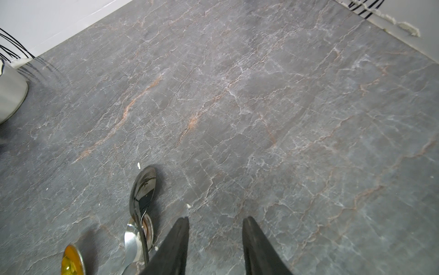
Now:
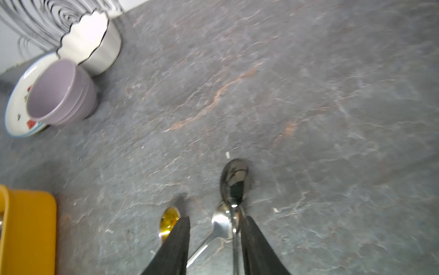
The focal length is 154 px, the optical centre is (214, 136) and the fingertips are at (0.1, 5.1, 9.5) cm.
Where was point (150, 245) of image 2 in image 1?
out of view
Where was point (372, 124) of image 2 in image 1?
[255, 99]
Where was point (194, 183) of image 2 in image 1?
[105, 209]
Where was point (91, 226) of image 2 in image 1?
out of view
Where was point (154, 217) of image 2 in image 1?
[58, 270]
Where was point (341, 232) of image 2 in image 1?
[248, 204]
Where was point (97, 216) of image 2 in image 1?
out of view
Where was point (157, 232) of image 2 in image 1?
out of view
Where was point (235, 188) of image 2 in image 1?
[144, 200]
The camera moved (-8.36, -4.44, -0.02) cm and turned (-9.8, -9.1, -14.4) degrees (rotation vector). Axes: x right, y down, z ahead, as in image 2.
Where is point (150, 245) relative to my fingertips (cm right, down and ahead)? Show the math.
Match in image 1: out of view, so can't triangulate
Estimated depth ≈ 20.5 cm
Right of the camera ≈ -8.5 cm
Down from the camera ≈ 13.5 cm
From the fingertips = (right, down, depth) − fingertips = (-8.5, 13.5, 20.5) − (0.1, 5.1, 9.5) = (-8.6, 8.4, 11.0) cm
Is that point where the fingertips would close? no
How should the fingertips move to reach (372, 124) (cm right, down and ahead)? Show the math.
Match in image 1: (255, 99)
Lens distortion: small
Without the rotation = (255, 99) rotated by (9.8, 9.1, 14.4) degrees = (298, 83)
Shift in x = 298 − 372 = -74 px
Pixels from centre = 298 − 214 = 84 px
Depth = (focal length × move right − pixels from centre × move ahead) ÷ shift = (154 × (-8.36) − 84 × (-0.02)) ÷ (-74) = (-1287.44 − (-1.68)) ÷ (-74) = -1285.76 ÷ (-74) = 17.4 cm
Right of the camera = (x − centre x) × depth ÷ focal length = (372 − 214) × 17.4 ÷ 154 = 17.9 cm
Down from the camera = (y − centre y) × depth ÷ focal length = (124 − 136) × 17.4 ÷ 154 = -1.4 cm
From the fingertips = (right, down, depth) − fingertips = (17.9, -1.4, 17.4) − (0.1, 5.1, 9.5) = (17.8, -6.5, 7.9) cm
Is that point where the fingertips would close? no
